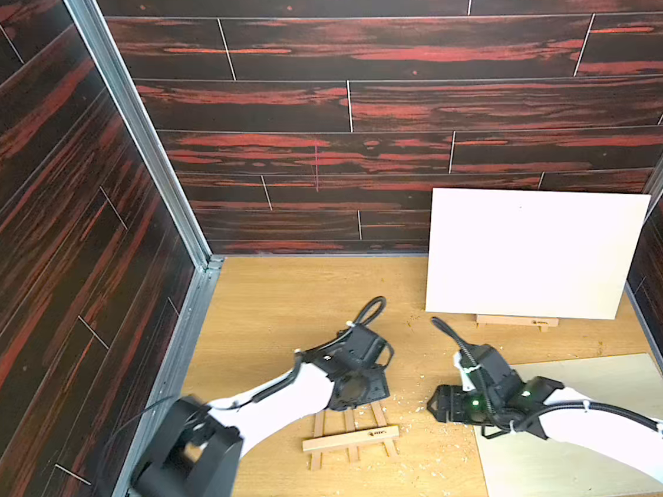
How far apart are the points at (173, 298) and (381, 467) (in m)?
0.68
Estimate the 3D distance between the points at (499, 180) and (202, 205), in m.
0.75
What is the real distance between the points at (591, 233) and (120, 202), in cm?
99.9
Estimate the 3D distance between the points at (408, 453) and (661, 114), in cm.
90.5
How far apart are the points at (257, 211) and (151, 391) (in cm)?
50.5
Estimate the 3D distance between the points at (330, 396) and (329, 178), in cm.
60.8
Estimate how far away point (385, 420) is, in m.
0.90
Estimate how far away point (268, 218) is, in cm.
112.5
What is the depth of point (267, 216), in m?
1.12
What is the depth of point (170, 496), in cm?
44.8
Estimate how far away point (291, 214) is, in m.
1.13
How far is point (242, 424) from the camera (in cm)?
47.7
